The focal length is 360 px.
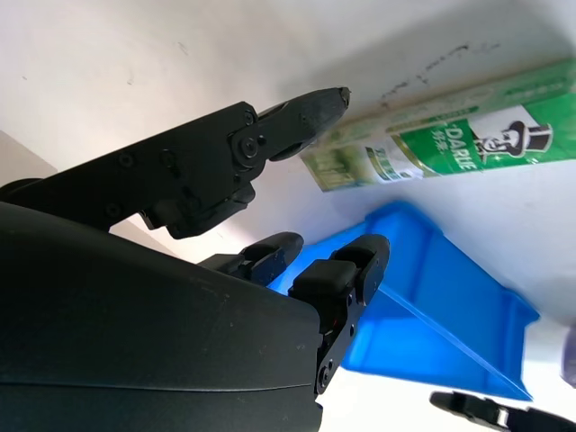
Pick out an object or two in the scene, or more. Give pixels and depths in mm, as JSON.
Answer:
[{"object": "toothpaste box", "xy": [450, 139], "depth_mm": 165}]

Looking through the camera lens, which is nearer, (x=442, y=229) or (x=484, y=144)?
(x=484, y=144)

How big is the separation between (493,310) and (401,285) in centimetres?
10.6

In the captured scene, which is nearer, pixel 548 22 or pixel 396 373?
pixel 548 22

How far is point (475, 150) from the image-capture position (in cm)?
16.3

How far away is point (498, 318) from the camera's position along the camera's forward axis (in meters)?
0.271

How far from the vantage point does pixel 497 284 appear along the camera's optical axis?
0.285 meters

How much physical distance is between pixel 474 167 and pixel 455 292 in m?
0.114

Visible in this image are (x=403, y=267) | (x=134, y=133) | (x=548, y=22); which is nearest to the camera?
(x=548, y=22)

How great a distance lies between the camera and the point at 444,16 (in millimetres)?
152

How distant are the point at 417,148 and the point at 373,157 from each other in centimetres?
2.5

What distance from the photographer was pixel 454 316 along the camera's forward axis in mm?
238

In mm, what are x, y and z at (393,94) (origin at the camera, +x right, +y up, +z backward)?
(54, 67, -193)

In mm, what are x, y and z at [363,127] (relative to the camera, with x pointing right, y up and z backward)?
(38, 50, -197)

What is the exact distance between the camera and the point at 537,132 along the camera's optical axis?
5.70 inches

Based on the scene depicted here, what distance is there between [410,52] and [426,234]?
0.421ft

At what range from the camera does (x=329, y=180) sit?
0.222 m

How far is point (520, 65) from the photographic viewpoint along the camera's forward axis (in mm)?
155
